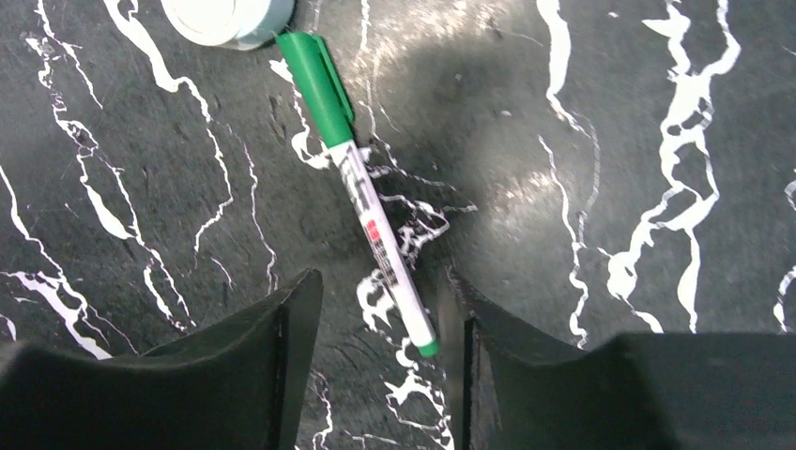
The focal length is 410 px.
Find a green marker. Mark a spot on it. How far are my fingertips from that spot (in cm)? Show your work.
Where the fingertips would meet: at (377, 277), depth ≈ 14.9 cm
Green marker: at (302, 47), depth ≈ 13.7 cm
Ahead = object depth − fingertip depth = 13.7 − 14.9 = -1.2 cm
Right of the fingertips ≈ -2.5 cm
Down from the fingertips ≈ -7.9 cm
Straight-line distance = √(ahead² + right² + down²) = √((-1.2)² + (-2.5)² + (-7.9)²) = 8.4 cm
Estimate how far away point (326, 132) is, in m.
0.15
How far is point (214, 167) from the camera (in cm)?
16.6
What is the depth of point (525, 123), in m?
0.15
